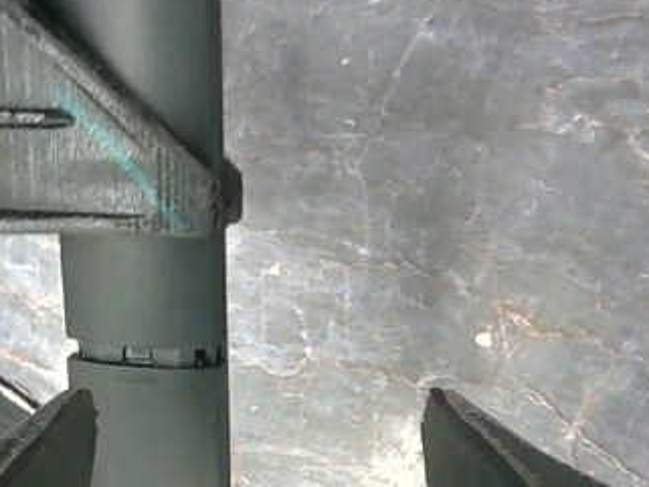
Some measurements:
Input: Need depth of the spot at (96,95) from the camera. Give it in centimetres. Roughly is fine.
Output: About 16 centimetres.
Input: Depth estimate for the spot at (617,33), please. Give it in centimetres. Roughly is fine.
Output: About 34 centimetres.
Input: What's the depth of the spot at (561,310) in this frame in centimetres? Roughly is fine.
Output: About 35 centimetres.
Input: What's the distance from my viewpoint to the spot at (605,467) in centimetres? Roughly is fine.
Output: About 35 centimetres.
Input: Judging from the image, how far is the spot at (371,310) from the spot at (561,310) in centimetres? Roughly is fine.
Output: About 8 centimetres.
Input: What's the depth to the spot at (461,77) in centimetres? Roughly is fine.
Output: About 35 centimetres.
